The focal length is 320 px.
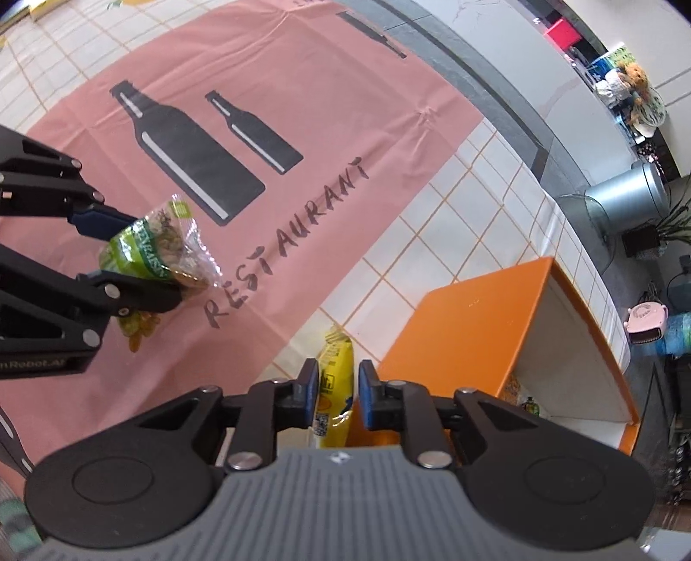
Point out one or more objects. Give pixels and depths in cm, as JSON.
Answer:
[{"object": "orange box", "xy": [467, 328], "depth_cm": 16.2}, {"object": "yellow snack packet", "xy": [335, 389], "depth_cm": 12.5}]

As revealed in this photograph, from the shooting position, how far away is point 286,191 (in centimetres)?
21.7

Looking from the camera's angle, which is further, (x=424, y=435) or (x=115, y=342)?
(x=115, y=342)

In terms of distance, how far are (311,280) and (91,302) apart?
141mm

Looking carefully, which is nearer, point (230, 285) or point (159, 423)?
point (159, 423)

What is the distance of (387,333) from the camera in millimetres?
226

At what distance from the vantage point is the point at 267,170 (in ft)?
0.705

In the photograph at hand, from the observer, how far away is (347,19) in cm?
27.3

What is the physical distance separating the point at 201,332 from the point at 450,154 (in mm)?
261

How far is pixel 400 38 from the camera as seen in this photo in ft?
2.892

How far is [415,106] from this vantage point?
274mm

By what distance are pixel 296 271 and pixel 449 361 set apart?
11.2 centimetres

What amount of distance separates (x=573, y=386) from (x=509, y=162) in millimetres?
248

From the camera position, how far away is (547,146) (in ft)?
3.489

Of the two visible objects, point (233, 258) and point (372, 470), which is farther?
point (233, 258)

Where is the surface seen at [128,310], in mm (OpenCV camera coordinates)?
(-92, 9, 119)

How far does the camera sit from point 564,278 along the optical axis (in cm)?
13.8

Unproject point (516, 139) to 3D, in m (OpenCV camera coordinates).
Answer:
(0.649, -0.562, 0.978)
